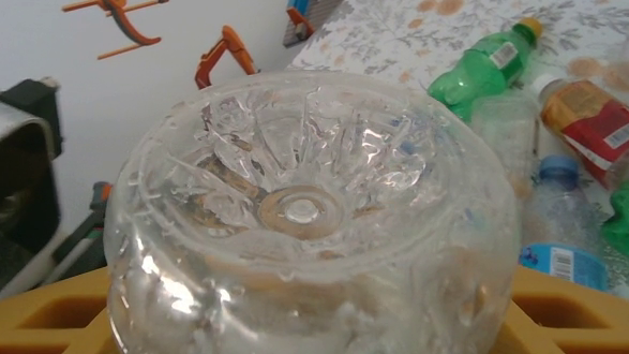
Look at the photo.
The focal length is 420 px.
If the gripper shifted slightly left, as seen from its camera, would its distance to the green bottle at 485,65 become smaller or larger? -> larger
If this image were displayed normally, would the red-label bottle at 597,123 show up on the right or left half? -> right
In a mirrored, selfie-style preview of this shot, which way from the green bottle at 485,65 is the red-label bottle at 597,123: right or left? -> left
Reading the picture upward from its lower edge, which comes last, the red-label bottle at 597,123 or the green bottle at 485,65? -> the green bottle
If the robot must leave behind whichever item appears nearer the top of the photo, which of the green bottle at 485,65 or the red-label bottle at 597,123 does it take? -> the red-label bottle
